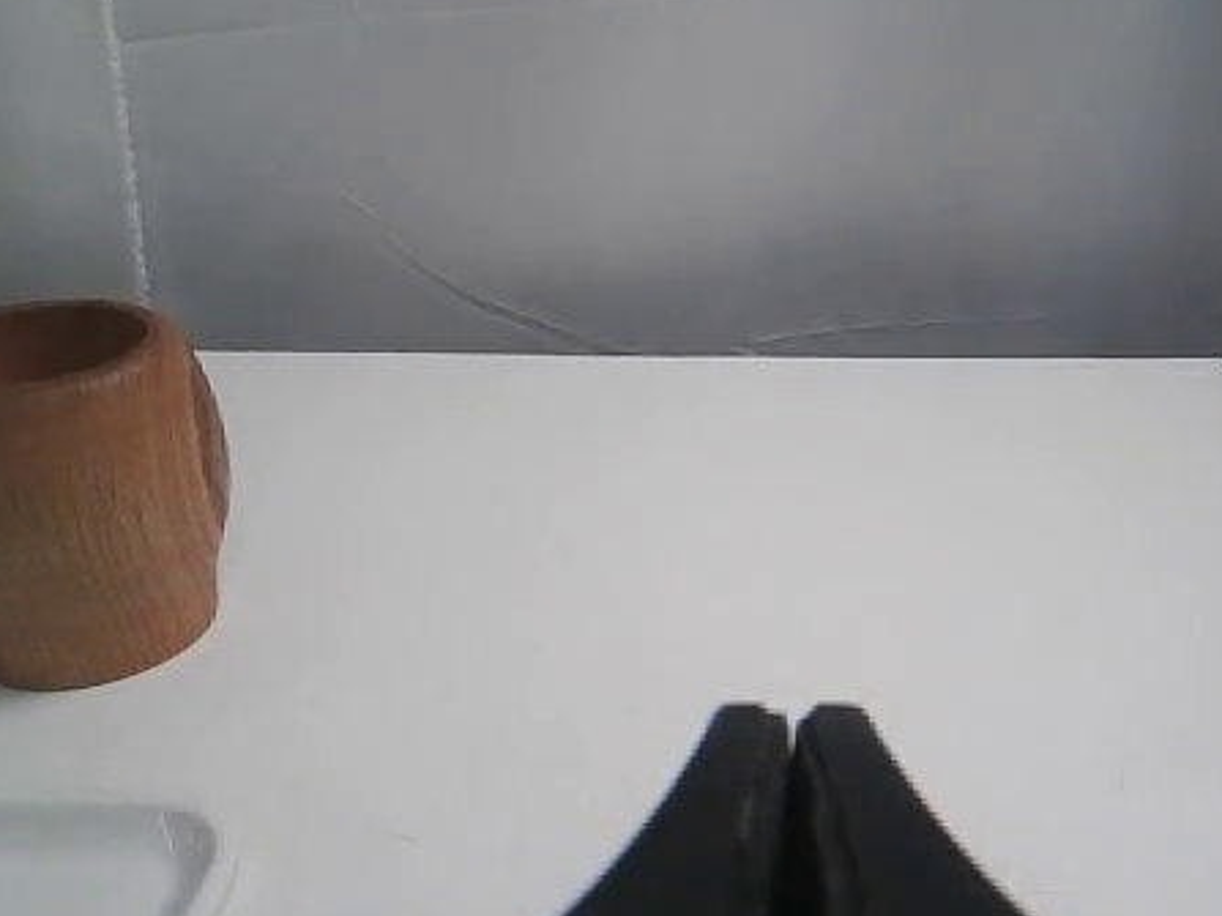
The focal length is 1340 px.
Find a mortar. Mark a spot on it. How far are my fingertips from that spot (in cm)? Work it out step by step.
Where the fingertips would meet: at (792, 873), depth ≈ 12.0 cm
Mortar: at (58, 490), depth ≈ 41.6 cm
Ahead = object depth - fingertip depth = 41.6 - 12.0 = 29.6 cm
Right of the fingertips ≈ -22.1 cm
Down from the fingertips ≈ -3.5 cm
Distance = sqrt(ahead^2 + right^2 + down^2) = sqrt(29.6^2 + (-22.1)^2 + (-3.5)^2) = 37.1 cm
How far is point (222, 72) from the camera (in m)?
0.75
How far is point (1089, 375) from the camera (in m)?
0.70
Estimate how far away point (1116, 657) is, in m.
0.48
